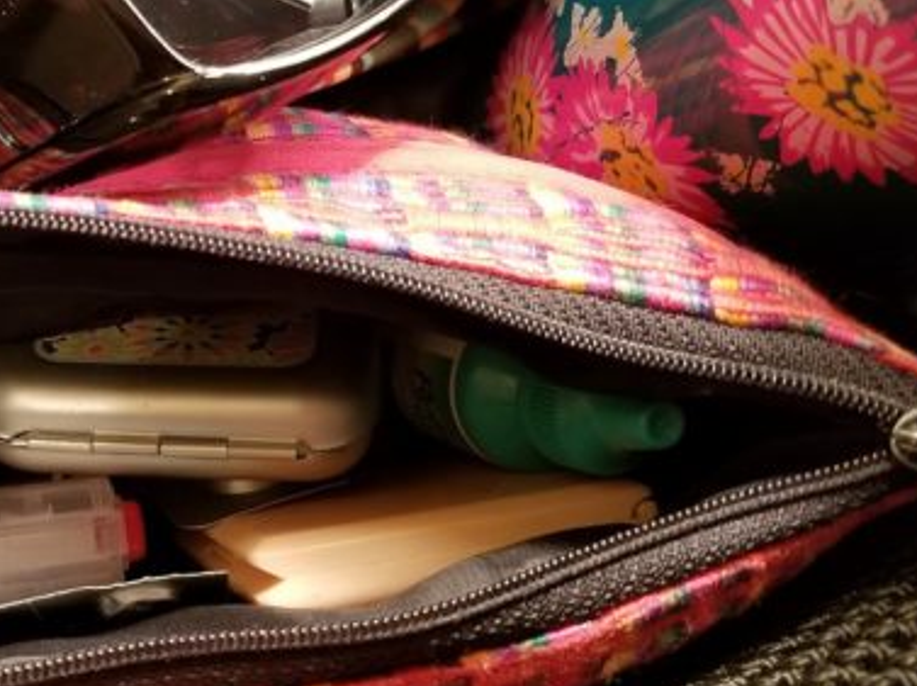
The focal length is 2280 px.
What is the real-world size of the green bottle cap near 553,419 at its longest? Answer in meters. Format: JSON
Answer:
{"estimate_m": 0.032}
